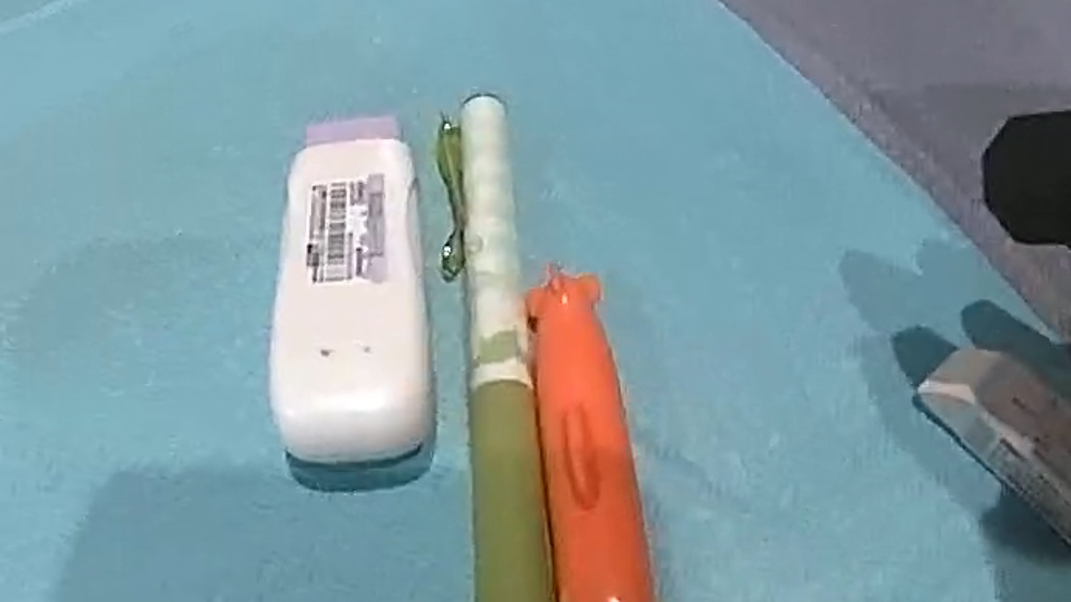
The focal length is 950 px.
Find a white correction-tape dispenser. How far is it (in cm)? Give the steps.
Location: (347, 356)
Edge pixels: (275, 298), (425, 286)
Size in pixels = √((425 − 275)² + (298 − 286)²) = 150 px
True size ≈ 2.3 cm
Distance from the camera = focal length × true size / size in pixels = 950 × 2.3 / 150 = 14.6 cm
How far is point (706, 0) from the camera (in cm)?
22.0
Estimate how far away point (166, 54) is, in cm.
21.3
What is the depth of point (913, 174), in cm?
18.3
